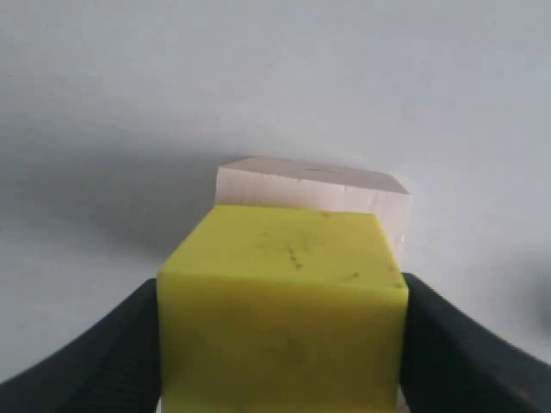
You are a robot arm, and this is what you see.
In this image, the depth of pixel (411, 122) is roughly 23.7 centimetres.
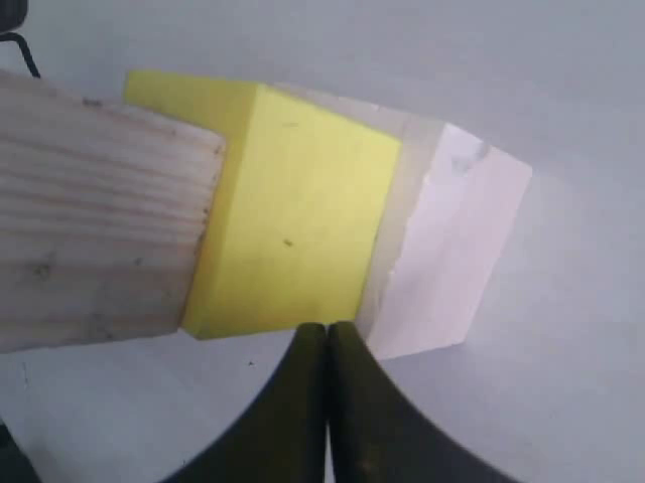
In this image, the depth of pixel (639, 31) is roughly 18.8 centimetres.
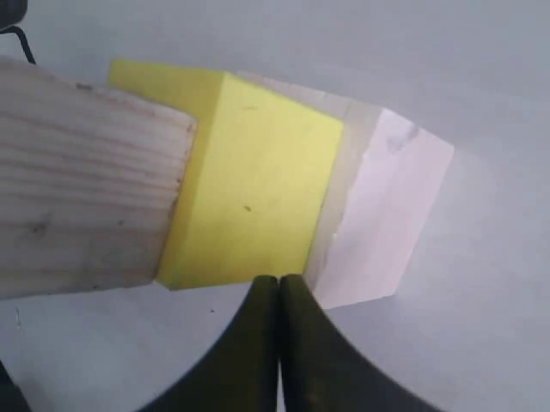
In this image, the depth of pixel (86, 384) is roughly 39.9 centimetres.
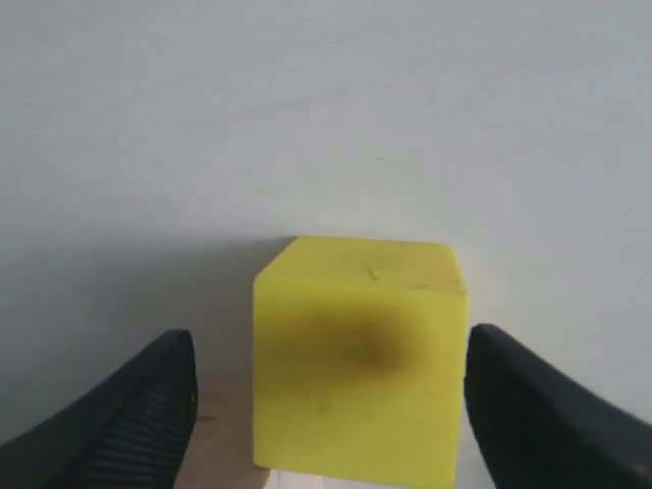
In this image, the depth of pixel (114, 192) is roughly 21.3 centimetres.
